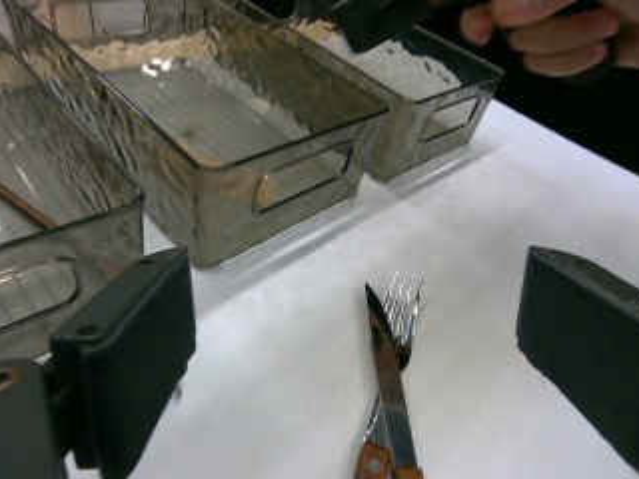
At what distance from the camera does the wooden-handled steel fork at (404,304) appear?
10.9 inches
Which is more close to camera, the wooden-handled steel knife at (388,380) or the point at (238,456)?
the point at (238,456)
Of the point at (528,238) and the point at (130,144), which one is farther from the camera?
the point at (528,238)
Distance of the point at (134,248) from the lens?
7.9 inches
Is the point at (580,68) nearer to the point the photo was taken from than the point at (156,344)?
no
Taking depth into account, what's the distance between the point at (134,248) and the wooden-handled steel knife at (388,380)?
5.6 inches
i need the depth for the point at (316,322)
10.0 inches
